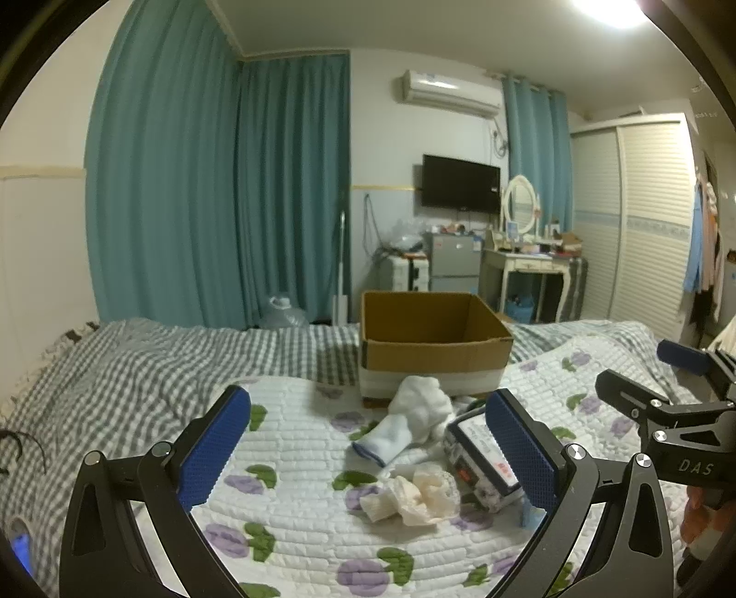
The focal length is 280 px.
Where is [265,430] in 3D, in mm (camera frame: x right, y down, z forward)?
(-133, 160, 334)

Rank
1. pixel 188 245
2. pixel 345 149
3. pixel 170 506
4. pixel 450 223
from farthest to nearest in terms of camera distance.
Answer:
pixel 450 223, pixel 345 149, pixel 188 245, pixel 170 506

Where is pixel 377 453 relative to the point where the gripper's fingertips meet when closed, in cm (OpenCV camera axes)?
(1.3, 12.1, 14.9)

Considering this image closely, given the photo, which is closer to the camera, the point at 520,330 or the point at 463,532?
the point at 463,532

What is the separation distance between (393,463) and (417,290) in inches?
64.98

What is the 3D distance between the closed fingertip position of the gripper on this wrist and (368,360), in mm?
229

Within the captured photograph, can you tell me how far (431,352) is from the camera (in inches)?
13.86

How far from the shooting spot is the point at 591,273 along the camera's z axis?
2052 mm

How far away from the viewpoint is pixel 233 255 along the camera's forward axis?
1947 mm

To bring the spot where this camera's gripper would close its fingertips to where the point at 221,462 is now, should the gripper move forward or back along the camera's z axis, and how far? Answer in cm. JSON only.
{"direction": "back", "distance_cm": 5.2}

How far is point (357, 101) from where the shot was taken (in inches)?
72.56

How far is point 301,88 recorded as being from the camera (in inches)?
69.52

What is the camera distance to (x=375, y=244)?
2182 mm

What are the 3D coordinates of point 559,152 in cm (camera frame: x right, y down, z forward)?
(190.6, -155.3, 199.1)

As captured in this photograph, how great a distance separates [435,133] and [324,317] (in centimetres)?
182.0

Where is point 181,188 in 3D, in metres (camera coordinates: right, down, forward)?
(-0.937, -0.616, 1.122)

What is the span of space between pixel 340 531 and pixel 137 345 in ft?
1.665

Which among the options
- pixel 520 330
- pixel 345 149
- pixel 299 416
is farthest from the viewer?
pixel 345 149

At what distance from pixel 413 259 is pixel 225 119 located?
5.600ft

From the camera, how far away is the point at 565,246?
6.410 feet

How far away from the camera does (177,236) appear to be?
1.149m

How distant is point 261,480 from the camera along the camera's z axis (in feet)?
0.897

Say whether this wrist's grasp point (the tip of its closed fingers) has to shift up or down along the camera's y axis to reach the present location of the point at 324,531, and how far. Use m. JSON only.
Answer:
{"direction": "down", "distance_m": 0.177}

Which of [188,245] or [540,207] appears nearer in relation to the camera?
[188,245]

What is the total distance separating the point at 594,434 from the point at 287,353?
0.554 metres

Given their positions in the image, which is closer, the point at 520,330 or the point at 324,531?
the point at 324,531

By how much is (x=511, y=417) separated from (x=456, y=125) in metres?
2.559
